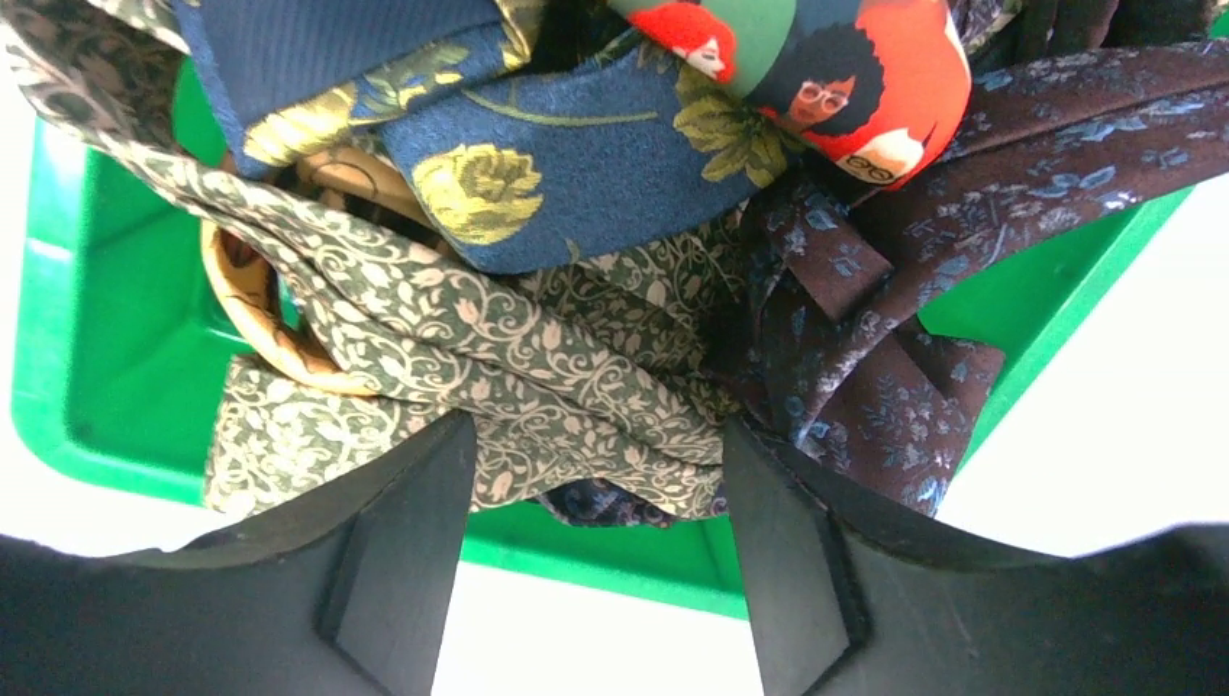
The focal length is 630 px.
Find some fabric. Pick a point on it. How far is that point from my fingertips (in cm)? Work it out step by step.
Where the fingertips would meet: pixel (597, 424), depth ≈ 14.9 cm
Fabric: pixel (1094, 131), depth ≈ 10.7 cm
Forward = object depth - fingertip depth = 10.7 - 14.9 = -4.2 cm
Right of the fingertips ≈ 8.7 cm
Down from the fingertips ≈ -5.5 cm
Distance = √(forward² + right² + down²) = √((-4.2)² + 8.7² + (-5.5)²) = 11.1 cm
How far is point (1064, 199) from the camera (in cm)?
9.8
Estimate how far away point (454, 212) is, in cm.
10.8
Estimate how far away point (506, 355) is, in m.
0.12
